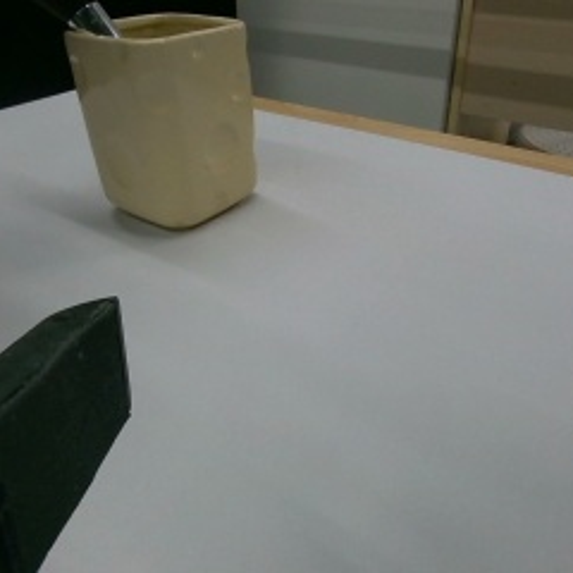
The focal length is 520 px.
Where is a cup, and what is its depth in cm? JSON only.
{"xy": [163, 77], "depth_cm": 26.3}
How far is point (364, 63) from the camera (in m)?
1.52
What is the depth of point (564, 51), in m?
1.24
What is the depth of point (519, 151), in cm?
47.3
